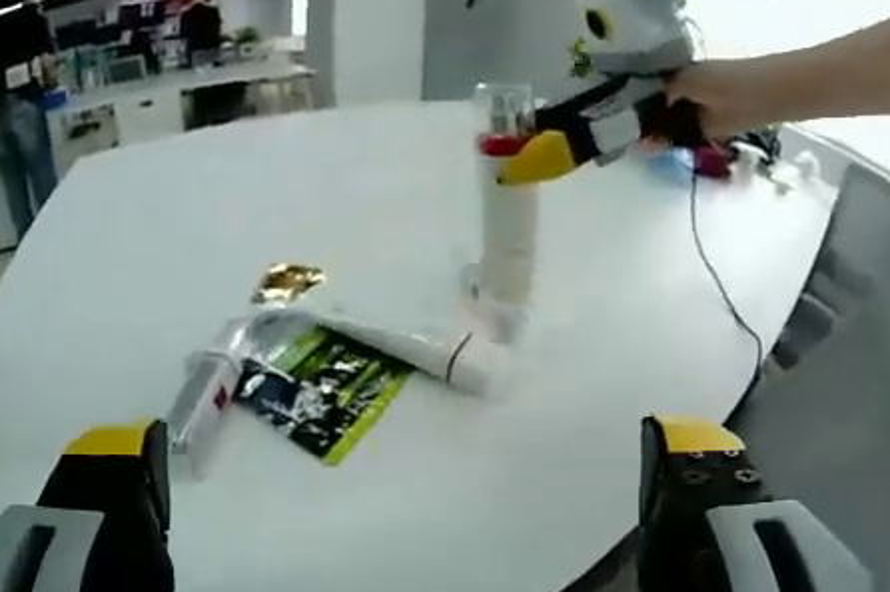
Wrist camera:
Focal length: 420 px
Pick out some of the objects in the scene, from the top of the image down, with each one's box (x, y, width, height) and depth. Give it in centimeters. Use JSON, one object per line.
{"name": "clear plastic bottle", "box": [473, 84, 66, 223], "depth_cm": 25.9}
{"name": "gold foil wrapper", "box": [251, 263, 74, 40], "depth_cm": 42.2}
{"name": "white tube", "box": [309, 313, 194, 80], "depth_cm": 29.8}

